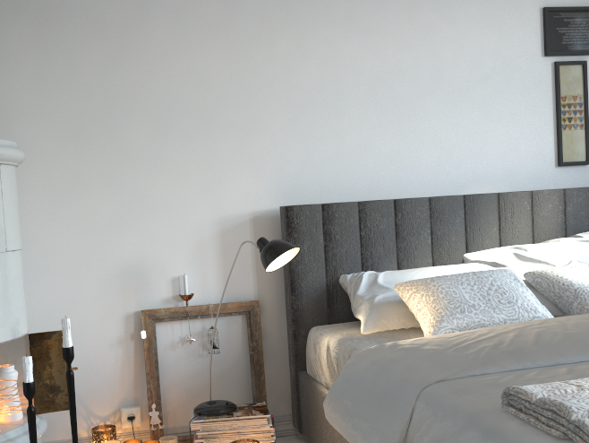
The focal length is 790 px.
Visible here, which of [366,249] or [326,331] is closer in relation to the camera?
[326,331]

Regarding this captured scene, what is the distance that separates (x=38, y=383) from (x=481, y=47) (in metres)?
2.51

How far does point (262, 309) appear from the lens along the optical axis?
142 inches

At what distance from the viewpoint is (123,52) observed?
136 inches

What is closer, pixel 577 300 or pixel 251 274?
pixel 577 300

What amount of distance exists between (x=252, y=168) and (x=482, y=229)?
1.09m

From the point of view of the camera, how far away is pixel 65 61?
339 cm

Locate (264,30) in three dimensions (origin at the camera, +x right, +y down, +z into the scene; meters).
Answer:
(-0.14, -0.85, 3.60)

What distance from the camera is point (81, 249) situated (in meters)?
3.41

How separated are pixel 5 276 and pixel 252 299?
1178 mm

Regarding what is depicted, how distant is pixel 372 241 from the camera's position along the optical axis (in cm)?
355

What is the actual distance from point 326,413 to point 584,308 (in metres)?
1.11

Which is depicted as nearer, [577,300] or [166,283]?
[577,300]

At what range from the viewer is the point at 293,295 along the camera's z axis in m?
3.47

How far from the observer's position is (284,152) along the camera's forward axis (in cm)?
362

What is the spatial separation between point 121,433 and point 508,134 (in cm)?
229

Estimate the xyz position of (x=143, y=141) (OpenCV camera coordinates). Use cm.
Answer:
(-66, -35, 347)

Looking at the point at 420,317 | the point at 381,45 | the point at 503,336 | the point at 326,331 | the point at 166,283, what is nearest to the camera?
the point at 503,336

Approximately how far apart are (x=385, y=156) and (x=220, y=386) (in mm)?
1307

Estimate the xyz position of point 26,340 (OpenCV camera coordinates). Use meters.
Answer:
(-1.02, 0.45, 2.95)

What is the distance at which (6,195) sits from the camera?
282 cm

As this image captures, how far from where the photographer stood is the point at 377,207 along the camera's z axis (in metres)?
3.55

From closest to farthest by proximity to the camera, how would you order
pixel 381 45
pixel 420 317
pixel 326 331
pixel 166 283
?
pixel 420 317 → pixel 326 331 → pixel 166 283 → pixel 381 45
